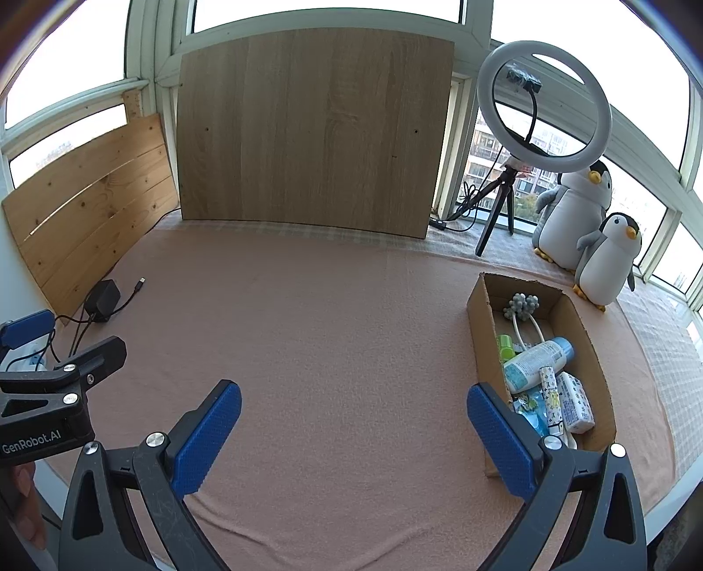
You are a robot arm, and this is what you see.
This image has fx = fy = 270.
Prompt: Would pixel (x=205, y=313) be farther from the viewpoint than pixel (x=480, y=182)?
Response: No.

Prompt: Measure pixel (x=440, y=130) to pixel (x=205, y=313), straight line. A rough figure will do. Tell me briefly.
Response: That's roughly 19 inches.

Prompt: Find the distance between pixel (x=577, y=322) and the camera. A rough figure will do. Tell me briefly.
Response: Its depth is about 12 inches.

